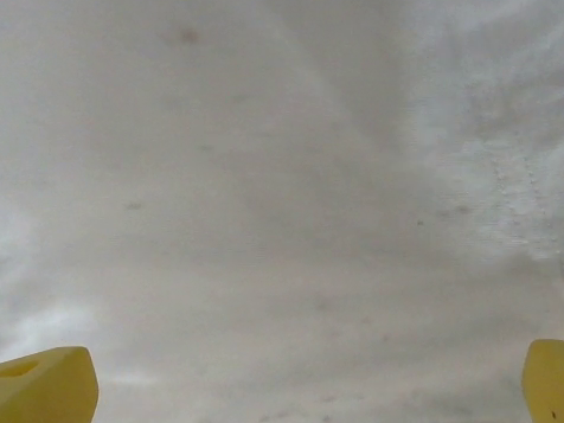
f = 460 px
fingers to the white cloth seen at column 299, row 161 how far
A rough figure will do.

2 inches.

